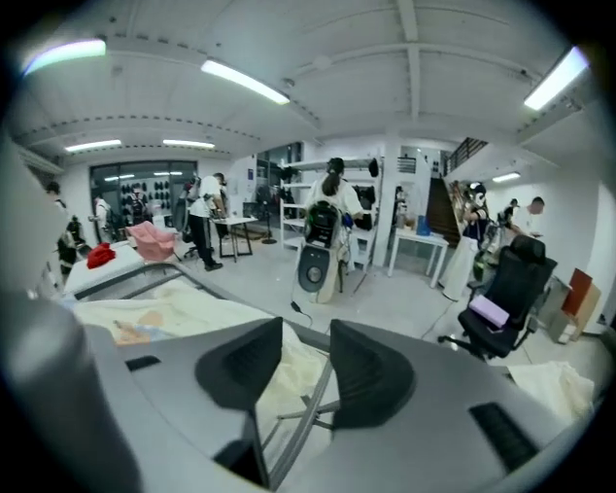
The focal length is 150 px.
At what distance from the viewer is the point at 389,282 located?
2082 millimetres

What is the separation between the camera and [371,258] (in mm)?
2822

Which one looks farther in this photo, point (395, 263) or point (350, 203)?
point (395, 263)

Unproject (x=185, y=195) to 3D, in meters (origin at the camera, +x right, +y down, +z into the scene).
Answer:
(-1.681, -0.693, 1.599)

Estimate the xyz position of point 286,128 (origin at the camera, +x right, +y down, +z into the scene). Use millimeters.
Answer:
(-539, -2876, 2991)

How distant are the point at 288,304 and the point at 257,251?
1910mm

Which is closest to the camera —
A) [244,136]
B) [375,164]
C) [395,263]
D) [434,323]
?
[434,323]

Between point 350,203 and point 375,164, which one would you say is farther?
point 375,164

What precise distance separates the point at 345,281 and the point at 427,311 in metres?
1.17

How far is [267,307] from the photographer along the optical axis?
4.983ft

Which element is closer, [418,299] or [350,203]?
[350,203]

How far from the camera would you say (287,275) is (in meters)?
2.22

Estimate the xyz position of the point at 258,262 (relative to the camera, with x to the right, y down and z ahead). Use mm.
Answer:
(-918, 291, 2645)

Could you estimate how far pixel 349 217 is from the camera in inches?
51.02

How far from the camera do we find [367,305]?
1584 mm

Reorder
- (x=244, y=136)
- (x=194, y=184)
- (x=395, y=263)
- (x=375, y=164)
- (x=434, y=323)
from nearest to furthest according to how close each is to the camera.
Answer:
(x=434, y=323), (x=194, y=184), (x=375, y=164), (x=395, y=263), (x=244, y=136)

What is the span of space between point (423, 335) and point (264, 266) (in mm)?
2400

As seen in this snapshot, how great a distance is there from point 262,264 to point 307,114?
9.954 ft

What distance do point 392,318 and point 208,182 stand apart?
2.89 meters

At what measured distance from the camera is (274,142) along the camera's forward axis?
3.48m

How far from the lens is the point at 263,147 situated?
3.73 m

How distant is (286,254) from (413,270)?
2.62 metres

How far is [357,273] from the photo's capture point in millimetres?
2361
